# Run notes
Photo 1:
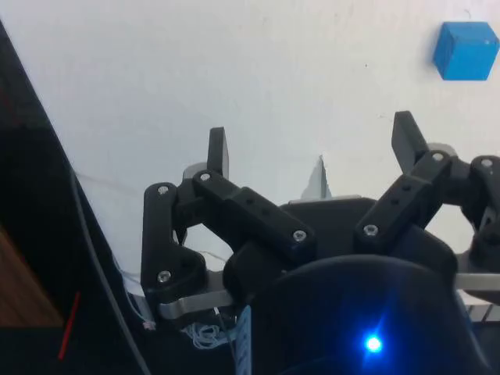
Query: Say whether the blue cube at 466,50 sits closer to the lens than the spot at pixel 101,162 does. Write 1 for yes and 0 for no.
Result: 1
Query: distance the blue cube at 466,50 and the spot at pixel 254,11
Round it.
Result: 24 cm
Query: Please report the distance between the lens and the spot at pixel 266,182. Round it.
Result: 74 cm
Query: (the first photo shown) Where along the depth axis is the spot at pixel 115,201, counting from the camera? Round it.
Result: 78 cm
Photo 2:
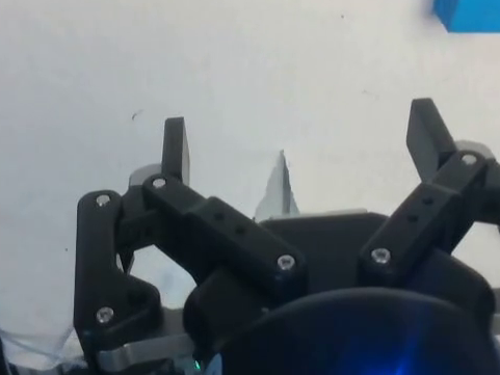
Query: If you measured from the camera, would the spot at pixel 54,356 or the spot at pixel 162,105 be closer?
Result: the spot at pixel 162,105
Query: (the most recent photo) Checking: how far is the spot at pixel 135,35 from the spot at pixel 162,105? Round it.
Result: 8 cm
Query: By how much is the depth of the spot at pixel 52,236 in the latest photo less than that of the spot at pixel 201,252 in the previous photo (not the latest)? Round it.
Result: 13 cm
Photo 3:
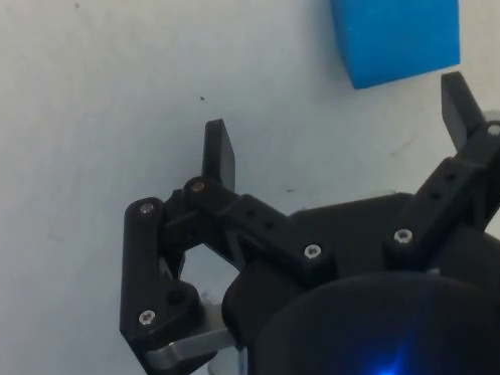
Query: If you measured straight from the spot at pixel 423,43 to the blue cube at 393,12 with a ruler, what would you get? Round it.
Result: 2 cm
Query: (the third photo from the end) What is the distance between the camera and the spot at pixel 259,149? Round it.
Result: 69 cm
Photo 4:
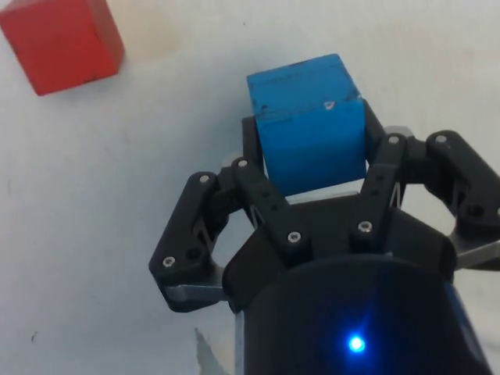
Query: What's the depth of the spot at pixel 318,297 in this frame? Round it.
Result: 11 cm
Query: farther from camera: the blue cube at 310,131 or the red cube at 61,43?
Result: the red cube
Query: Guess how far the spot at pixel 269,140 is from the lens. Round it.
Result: 21 cm
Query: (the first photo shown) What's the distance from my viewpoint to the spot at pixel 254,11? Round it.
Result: 54 cm
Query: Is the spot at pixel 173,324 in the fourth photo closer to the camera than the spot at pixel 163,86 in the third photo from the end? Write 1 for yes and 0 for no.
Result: 1
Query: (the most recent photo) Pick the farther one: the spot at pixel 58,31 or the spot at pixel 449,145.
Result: the spot at pixel 58,31
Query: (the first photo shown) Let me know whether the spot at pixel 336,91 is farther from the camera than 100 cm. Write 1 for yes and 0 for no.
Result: 0
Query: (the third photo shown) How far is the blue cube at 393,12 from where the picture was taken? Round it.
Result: 27 cm
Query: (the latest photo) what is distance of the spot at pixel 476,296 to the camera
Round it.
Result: 50 cm
